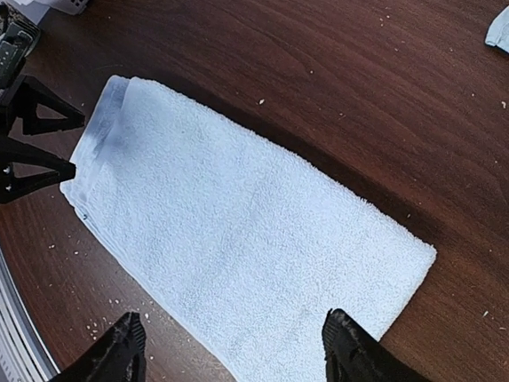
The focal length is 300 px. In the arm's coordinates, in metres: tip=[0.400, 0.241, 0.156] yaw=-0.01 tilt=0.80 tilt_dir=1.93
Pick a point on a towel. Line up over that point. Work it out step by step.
Towel: at (243, 240)
Where the gripper would land: (297, 290)
Error right in the image ≈ -0.041 m
Error up in the image ≈ 0.042 m
Image right, in the arm's axes = (cos(yaw), sin(yaw)) = (cos(-0.01), sin(-0.01)) = (1.000, -0.010)
Image up, in the arm's axes = (-sin(yaw), cos(yaw)) = (0.010, 1.000)
Move = error right × image right + error up × image up = -0.041 × (1.000, -0.010) + 0.042 × (0.010, 1.000) = (-0.041, 0.042) m
New position = tip + move = (0.400, 0.241) + (-0.041, 0.042) = (0.359, 0.283) m
Length of the move = √((-0.041)² + 0.042²) = 0.059 m
Lined up already (within 0.02 m)? 0.059 ≥ 0.02, so no
